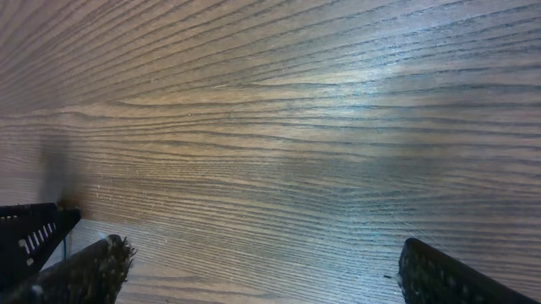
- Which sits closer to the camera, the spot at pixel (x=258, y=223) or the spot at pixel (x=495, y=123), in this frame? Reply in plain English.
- Out of the spot at pixel (x=258, y=223) and the spot at pixel (x=495, y=123), closest to the camera is the spot at pixel (x=495, y=123).
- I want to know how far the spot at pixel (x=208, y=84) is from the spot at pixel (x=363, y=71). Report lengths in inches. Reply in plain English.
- The direct distance between the spot at pixel (x=208, y=84) and the spot at pixel (x=363, y=71) works out to 4.3 in.
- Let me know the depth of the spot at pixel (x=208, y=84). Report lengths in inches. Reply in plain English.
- Looking through the camera, the spot at pixel (x=208, y=84) is about 8.0 in away.
